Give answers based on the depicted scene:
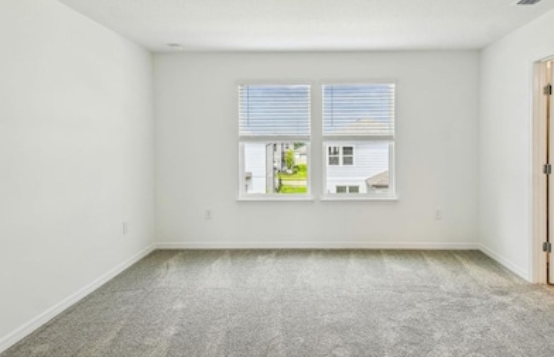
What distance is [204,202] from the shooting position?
5.51 metres

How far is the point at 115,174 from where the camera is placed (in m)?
4.49

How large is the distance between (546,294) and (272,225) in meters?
3.04

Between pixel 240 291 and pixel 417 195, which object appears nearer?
pixel 240 291

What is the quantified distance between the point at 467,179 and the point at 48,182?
14.5ft

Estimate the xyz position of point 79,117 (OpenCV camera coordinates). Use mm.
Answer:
(-1683, -532, 3837)

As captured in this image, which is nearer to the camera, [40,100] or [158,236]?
[40,100]

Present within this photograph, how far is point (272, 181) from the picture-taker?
5.51 metres

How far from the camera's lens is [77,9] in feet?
12.0

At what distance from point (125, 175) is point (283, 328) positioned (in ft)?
8.22

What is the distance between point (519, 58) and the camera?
4016mm

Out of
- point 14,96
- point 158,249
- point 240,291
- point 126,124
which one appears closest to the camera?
point 14,96

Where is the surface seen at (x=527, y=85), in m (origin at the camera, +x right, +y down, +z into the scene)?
(2.38, -0.88, 3.86)

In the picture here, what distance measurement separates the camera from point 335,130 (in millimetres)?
5332

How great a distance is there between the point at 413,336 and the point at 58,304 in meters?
2.71

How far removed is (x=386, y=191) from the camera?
5338 millimetres

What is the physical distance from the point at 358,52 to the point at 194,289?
3283 mm

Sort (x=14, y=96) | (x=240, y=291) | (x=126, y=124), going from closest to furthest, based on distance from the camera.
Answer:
(x=14, y=96) < (x=240, y=291) < (x=126, y=124)

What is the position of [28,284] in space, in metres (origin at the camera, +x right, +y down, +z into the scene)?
(-1.73, 0.74, 3.24)

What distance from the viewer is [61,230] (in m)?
3.63

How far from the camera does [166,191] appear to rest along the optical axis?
555cm

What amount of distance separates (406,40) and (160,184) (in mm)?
3421

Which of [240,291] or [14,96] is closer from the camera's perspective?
[14,96]
